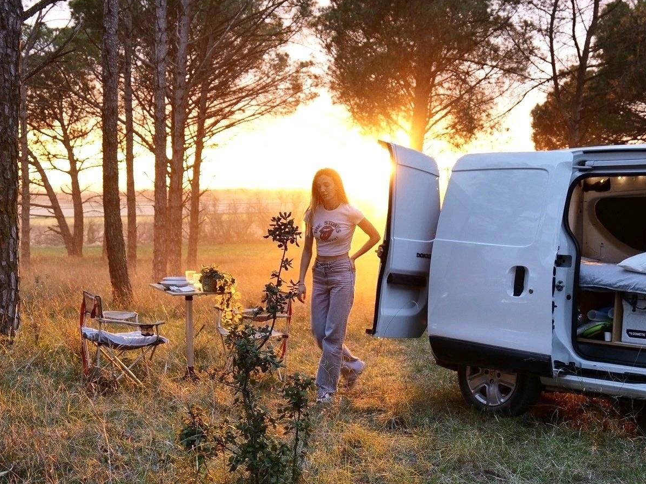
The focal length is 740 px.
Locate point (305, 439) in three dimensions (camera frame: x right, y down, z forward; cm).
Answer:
(-8, 100, 371)

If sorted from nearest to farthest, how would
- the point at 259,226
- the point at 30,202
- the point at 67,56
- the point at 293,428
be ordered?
the point at 293,428, the point at 67,56, the point at 30,202, the point at 259,226

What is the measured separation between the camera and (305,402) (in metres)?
3.64

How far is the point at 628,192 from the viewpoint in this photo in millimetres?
5669

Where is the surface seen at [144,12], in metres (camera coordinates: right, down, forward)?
(-3.96, -5.17, 17.98)

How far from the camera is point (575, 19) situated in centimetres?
1662

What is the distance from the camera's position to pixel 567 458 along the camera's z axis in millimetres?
4381

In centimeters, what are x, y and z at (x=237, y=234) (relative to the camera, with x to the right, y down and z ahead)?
(-447, -31, 4099)

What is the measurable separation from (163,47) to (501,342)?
10562 millimetres

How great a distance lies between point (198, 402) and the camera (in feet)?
18.2

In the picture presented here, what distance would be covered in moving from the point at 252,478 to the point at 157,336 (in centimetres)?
302

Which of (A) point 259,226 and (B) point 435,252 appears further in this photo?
(A) point 259,226

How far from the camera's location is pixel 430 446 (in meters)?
4.74

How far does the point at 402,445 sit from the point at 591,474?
1.24 metres

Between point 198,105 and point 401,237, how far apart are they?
47.5 feet

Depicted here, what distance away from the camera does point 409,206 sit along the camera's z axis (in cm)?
570

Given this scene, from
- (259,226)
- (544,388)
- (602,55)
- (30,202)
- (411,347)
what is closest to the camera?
(544,388)

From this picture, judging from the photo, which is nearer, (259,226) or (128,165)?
(128,165)

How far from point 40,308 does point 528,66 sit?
12.1 meters

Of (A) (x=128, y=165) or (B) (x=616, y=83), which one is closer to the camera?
(B) (x=616, y=83)

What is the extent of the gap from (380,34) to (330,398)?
12.5 metres

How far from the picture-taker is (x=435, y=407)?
227 inches

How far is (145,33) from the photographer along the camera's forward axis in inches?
706
